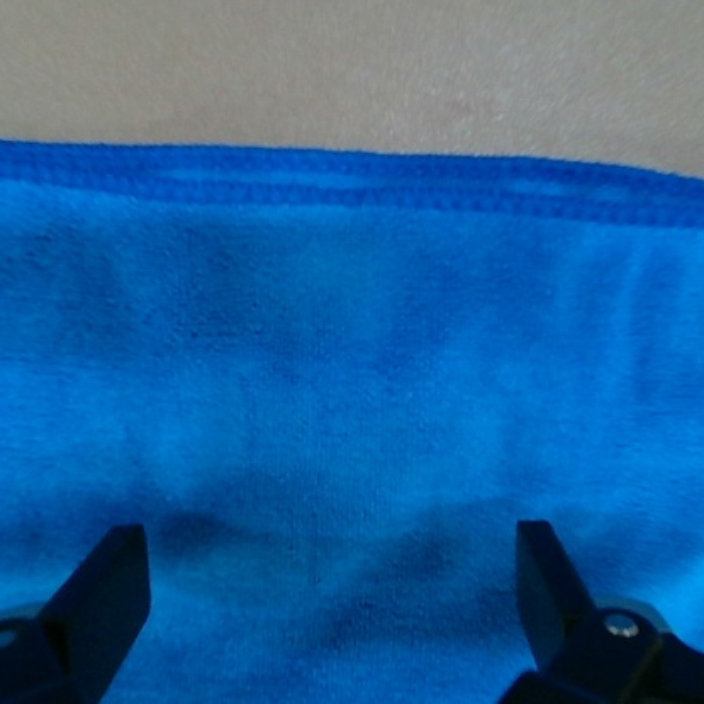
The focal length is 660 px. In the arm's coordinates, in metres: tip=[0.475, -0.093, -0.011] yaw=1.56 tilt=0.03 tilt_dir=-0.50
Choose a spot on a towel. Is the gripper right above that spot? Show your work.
Towel: at (324, 365)
Going straight down, the gripper lands at: (332, 538)
Error right in the image ≈ 0.000 m
Error up in the image ≈ 0.047 m
Image right, in the arm's axes = (cos(yaw), sin(yaw)) = (cos(1.56), sin(1.56)) = (0.011, 1.000)
Image up, in the arm's axes = (-sin(yaw), cos(yaw)) = (-1.000, 0.011)
Move = error right × image right + error up × image up = 0.000 × (0.011, 1.000) + 0.047 × (-1.000, 0.011) = (-0.047, 0.001) m
Goal = tip + move = (0.475, -0.093) + (-0.047, 0.001) = (0.428, -0.092) m
Distance to move = √((-0.047)² + 0.001²) = 0.047 m
Lined up (within 0.02 m)? 0.047 ≥ 0.02, so no
